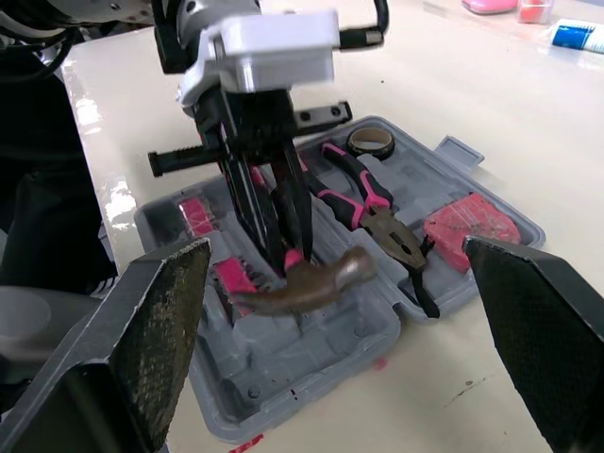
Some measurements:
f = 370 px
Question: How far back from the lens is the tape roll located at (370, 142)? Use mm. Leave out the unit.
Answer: 355

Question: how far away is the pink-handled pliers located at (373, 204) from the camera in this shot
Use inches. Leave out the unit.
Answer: 11.2

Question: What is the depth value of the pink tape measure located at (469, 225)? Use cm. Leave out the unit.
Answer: 25.9

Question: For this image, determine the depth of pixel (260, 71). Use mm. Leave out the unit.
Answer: 136

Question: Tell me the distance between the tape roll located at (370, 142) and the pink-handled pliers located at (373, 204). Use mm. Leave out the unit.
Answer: 96

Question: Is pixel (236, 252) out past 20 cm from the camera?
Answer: yes

